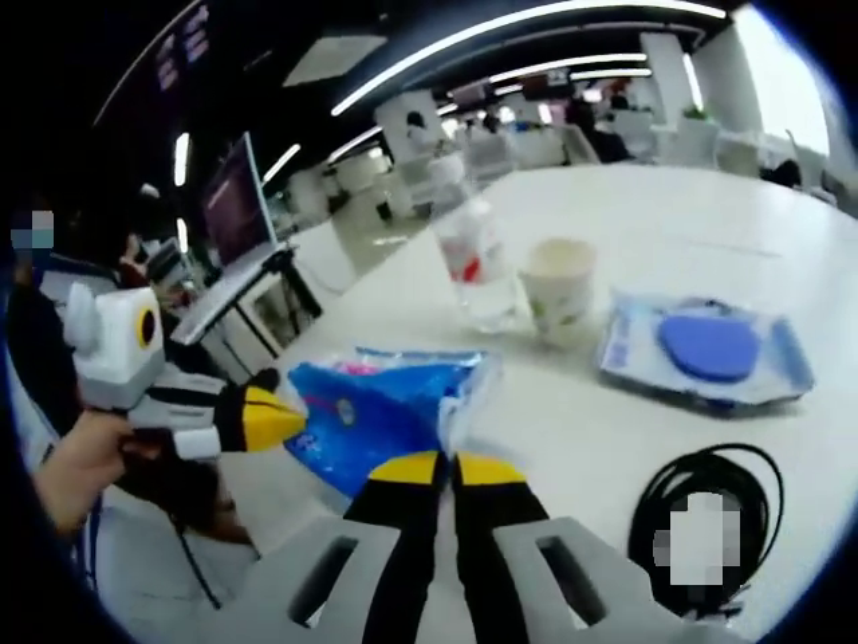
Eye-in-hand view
Does the bottle measure less than 8 cm from side to side?
[A] No [B] Yes
Answer: B
The bottle — depth?
[A] 46.9 cm [B] 22.5 cm
Answer: B
Between the bottle near (x=463, y=218) and the paper cup near (x=555, y=275), how far is it?
[A] 9.0 cm [B] 35.7 cm [C] 4.5 cm [D] 17.9 cm
Answer: A
In this picture, how far from the camera is the paper cup?
[A] 4.1 cm [B] 8.9 cm [C] 19.3 cm [D] 1.9 cm
Answer: C
